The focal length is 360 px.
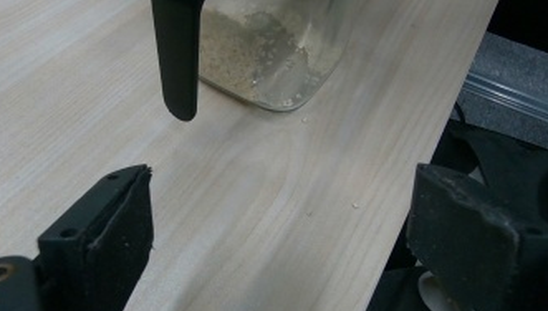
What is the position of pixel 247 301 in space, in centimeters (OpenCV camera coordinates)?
(-1.0, 5.2, 12.7)

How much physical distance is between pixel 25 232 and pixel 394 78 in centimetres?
18.9

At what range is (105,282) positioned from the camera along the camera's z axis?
69 mm

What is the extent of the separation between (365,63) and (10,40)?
19.7 centimetres

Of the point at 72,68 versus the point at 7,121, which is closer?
the point at 7,121

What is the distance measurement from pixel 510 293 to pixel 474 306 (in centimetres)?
1.0

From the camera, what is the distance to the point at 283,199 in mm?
152

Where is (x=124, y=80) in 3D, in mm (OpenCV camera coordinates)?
(-77, -39, 181)

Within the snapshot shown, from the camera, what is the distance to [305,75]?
0.618ft

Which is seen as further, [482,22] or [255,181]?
[482,22]

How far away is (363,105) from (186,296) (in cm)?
12.4

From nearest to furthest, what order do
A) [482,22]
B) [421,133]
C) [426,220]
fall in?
[426,220], [421,133], [482,22]

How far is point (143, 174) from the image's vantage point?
0.091 metres

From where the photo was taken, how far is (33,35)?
0.193 m

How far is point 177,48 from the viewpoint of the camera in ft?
0.399

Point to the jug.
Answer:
(272,52)

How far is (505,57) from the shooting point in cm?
114.6

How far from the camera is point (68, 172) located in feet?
0.487
